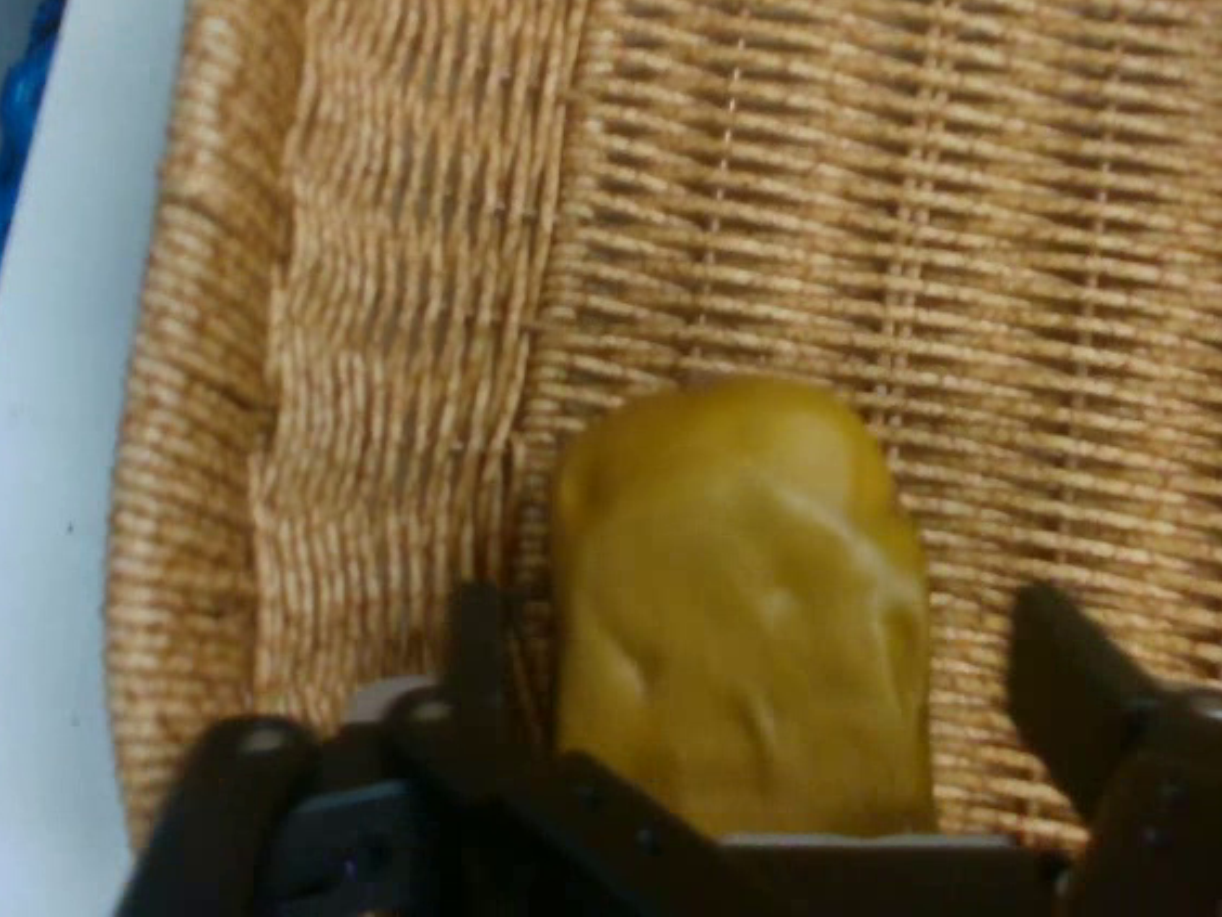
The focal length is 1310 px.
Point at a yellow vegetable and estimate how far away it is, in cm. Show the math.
Location: (739, 564)
Opposite edges: (561, 612), (925, 604)
Span in pixels = sqrt((925 - 561)**2 + (612 - 604)**2) = 364 px
True span ~ 5.0 cm
Distance from the camera = focal length * true span / span in pixels = 1310 * 5.0 / 364 = 18.0 cm
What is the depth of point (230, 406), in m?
0.210
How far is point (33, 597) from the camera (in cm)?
24.3
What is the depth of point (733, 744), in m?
0.176
